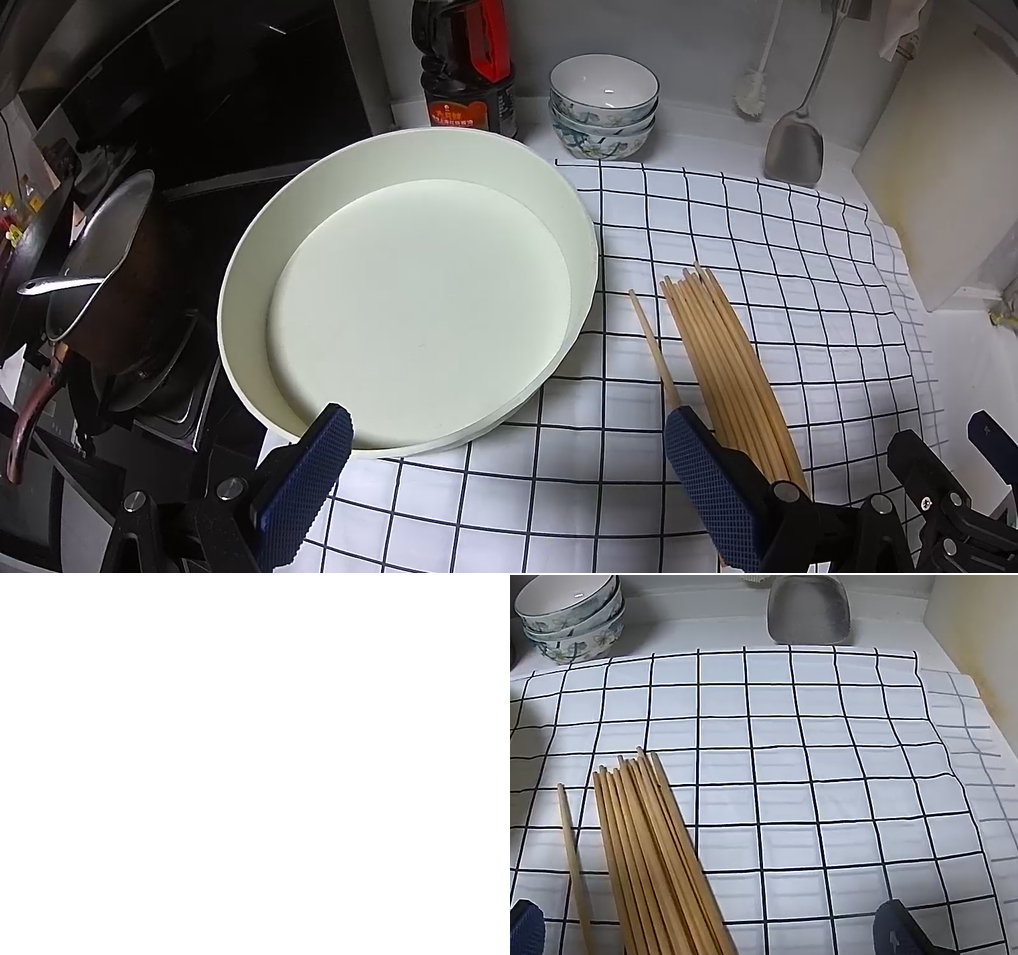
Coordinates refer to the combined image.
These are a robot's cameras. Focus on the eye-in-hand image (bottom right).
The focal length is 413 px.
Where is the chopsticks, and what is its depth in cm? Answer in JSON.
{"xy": [673, 900], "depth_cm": 28.1}
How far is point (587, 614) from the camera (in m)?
0.37
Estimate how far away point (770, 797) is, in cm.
33.0
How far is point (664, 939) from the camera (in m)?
0.26
